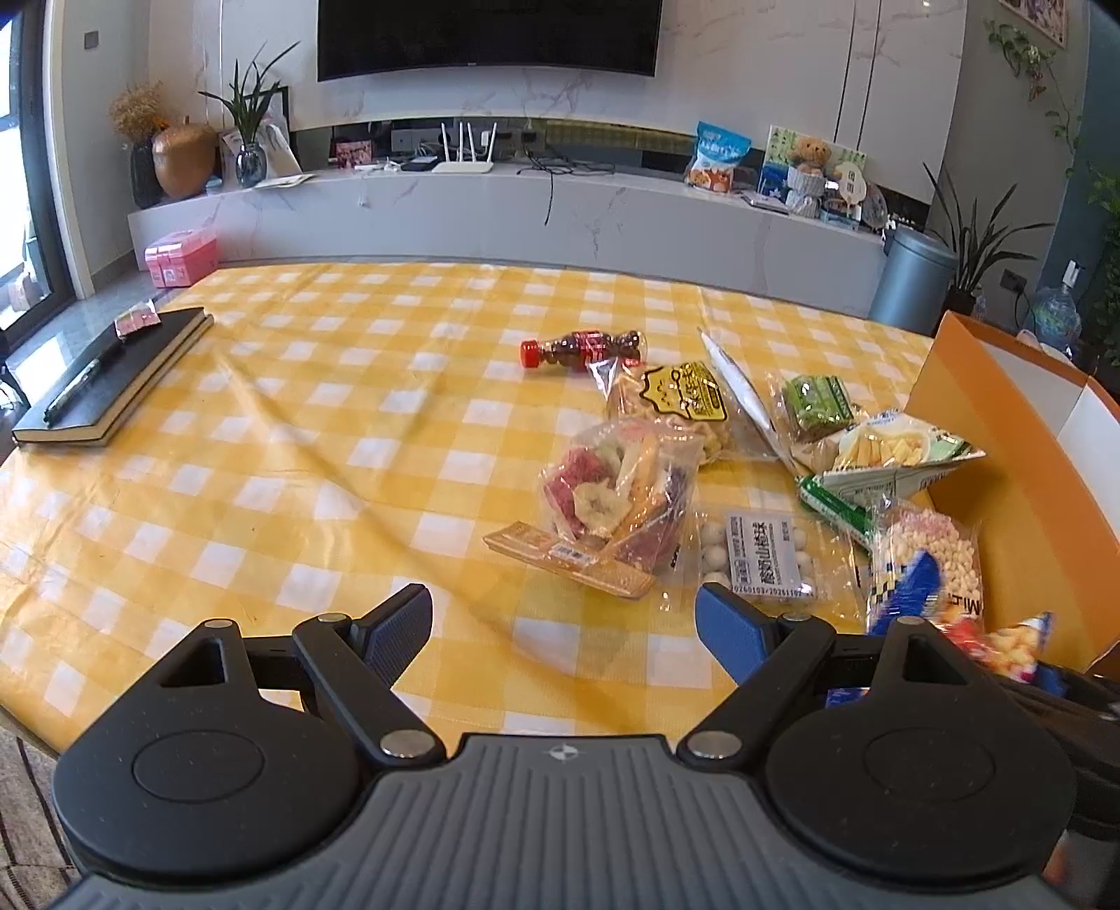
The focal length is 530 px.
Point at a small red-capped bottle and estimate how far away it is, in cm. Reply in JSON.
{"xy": [581, 348], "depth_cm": 39.8}
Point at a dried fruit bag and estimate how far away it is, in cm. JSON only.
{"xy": [620, 491], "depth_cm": 25.2}
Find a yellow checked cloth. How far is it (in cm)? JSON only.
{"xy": [336, 450], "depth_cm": 32.7}
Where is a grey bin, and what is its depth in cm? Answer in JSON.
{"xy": [919, 269], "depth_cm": 130.5}
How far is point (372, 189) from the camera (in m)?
1.527
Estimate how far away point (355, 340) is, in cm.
43.5
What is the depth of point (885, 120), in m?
1.352
